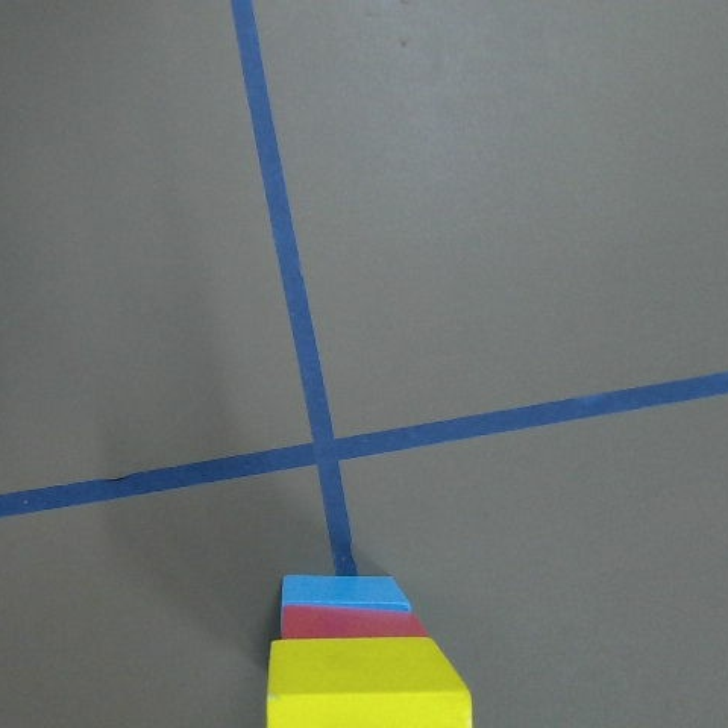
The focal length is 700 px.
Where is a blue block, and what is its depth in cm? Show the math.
Location: (357, 592)
Edge pixels: (282, 590), (403, 594)
Span in pixels = sqrt((403 - 282)^2 + (594 - 590)^2) = 121 px
True span ≈ 5.0 cm
Depth = focal length * true span / span in pixels = 700 * 5.0 / 121 = 28.9 cm
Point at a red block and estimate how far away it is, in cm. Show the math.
Location: (302, 622)
Edge pixels: (282, 621), (419, 621)
Span in pixels = 419 - 282 = 137 px
True span ≈ 5.0 cm
Depth = focal length * true span / span in pixels = 700 * 5.0 / 137 = 25.5 cm
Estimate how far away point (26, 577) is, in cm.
31.2
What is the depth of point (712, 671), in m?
0.32
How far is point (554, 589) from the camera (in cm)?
31.9
